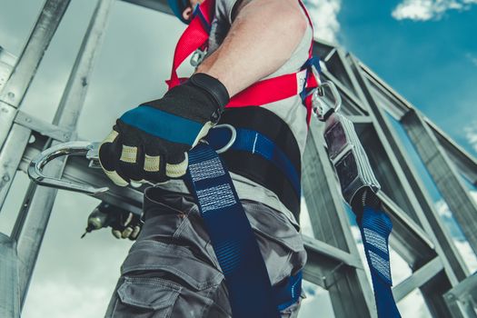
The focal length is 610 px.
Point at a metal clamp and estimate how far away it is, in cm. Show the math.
Position in the image: (62, 152)
Opposite edges: (28, 169), (98, 162)
Size in the image = √((98 − 28)² + (169 − 162)²) = 70 px
Real size ≈ 11.4 cm
Depth = focal length × real size ÷ size in the image = 610 × 11.4 ÷ 70 = 99.3 cm
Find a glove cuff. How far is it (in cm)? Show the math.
Position in the image: (212, 88)
Opposite edges: (194, 74), (228, 103)
Size in the image = √((228 − 194)² + (103 − 74)²) = 45 px
Real size ≈ 6.7 cm
Depth = focal length × real size ÷ size in the image = 610 × 6.7 ÷ 45 = 90.8 cm
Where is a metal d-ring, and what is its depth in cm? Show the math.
Position in the image: (231, 139)
Opposite edges: (223, 152), (228, 124)
Size in the image = √((228 − 223)² + (152 − 124)²) = 28 px
Real size ≈ 4.6 cm
Depth = focal length × real size ÷ size in the image = 610 × 4.6 ÷ 28 = 100.2 cm
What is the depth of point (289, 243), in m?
0.999
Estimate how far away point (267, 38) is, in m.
0.989
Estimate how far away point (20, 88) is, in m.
1.431
